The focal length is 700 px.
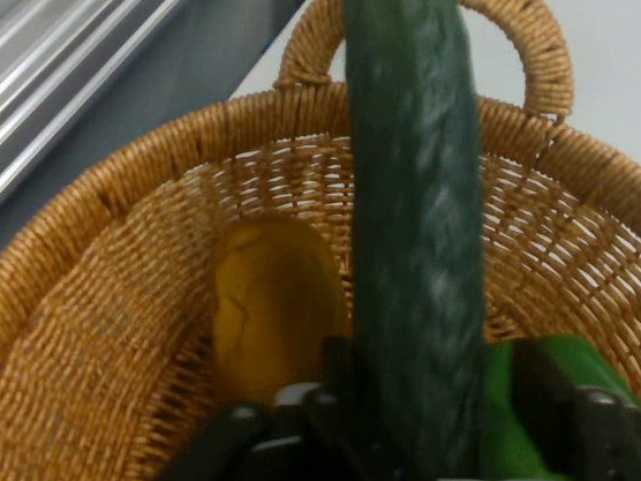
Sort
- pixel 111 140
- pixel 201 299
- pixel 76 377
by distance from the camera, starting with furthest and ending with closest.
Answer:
pixel 111 140, pixel 201 299, pixel 76 377

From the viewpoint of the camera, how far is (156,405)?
267 mm

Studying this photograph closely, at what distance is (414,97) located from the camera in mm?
137

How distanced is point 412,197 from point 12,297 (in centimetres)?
14.9

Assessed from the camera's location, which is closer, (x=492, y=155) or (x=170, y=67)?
(x=492, y=155)

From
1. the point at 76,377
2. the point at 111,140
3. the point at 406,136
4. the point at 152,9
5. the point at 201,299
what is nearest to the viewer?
the point at 406,136

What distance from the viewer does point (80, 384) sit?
0.832ft

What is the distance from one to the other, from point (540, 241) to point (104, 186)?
6.55 inches

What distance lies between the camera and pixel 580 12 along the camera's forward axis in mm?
414

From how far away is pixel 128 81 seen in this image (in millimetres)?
607

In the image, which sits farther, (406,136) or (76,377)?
(76,377)

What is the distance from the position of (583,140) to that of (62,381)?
0.204 meters

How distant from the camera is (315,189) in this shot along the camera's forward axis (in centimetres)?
28.9

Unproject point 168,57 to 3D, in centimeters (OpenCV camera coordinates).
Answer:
(-14.0, -17.0, 64.9)

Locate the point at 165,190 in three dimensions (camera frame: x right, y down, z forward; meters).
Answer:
(-0.058, -0.019, 0.263)

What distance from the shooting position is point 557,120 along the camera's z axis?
0.836 ft

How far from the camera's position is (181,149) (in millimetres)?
259

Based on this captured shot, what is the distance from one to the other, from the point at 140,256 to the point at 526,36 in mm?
160

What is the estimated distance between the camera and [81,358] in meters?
0.257

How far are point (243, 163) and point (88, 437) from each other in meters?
0.117

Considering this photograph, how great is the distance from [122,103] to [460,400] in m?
0.535

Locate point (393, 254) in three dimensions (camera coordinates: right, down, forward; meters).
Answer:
(0.015, 0.003, 0.140)
